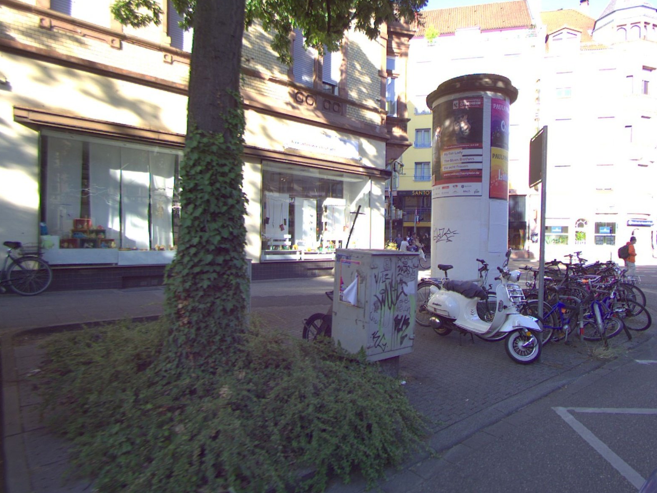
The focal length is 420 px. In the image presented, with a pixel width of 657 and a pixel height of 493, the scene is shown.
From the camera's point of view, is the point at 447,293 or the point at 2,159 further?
the point at 2,159

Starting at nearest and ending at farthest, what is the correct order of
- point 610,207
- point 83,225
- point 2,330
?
1. point 2,330
2. point 83,225
3. point 610,207

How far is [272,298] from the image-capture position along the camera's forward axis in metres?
8.77

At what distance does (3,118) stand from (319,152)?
289 inches

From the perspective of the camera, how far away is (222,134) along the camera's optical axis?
128 inches

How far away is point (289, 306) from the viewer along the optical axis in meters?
7.93

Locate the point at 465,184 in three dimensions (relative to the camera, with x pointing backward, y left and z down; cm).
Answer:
(-722, -240, -104)

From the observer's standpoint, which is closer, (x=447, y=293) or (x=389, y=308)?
(x=447, y=293)

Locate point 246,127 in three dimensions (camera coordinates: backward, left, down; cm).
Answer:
(-357, 69, -97)

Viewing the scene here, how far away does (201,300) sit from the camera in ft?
22.4

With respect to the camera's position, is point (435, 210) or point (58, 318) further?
point (435, 210)

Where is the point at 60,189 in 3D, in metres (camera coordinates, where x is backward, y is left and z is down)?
(-9.07, 5.63, -1.16)

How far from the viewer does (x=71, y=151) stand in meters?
9.19

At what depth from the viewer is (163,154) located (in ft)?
34.0

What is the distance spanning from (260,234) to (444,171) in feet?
19.8

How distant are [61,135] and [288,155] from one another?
5.18 m

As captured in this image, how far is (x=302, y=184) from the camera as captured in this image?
17927 millimetres

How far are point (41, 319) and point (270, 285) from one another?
5.00m

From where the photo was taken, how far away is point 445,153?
7416 millimetres

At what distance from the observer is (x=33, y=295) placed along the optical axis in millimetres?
7995

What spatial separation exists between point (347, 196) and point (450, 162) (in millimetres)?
7460

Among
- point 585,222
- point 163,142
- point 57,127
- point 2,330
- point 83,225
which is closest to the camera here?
point 2,330

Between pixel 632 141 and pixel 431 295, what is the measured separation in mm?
32990
